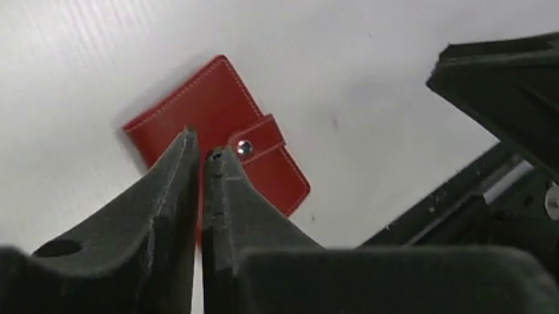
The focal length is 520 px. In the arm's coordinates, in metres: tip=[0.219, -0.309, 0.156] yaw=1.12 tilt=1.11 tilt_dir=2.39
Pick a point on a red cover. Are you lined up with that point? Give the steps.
Red cover: pixel (213, 103)
Spot straight below the gripper: (74, 164)
Error right in the picture ≈ 0.072 m
Error up in the picture ≈ 0.034 m
Picture right, in the arm's axes = (cos(yaw), sin(yaw)) = (cos(1.12), sin(1.12)) = (0.436, 0.900)
Picture up, in the arm's axes = (-sin(yaw), cos(yaw)) = (-0.900, 0.436)
Move = error right × picture right + error up × picture up = 0.072 × (0.436, 0.900) + 0.034 × (-0.900, 0.436) = (0.001, 0.080) m
New position = tip + move = (0.219, -0.309) + (0.001, 0.080) = (0.220, -0.229) m
Distance to move = √(0.001² + 0.080²) = 0.080 m
Lined up (within 0.02 m)? 0.080 ≥ 0.02, so no
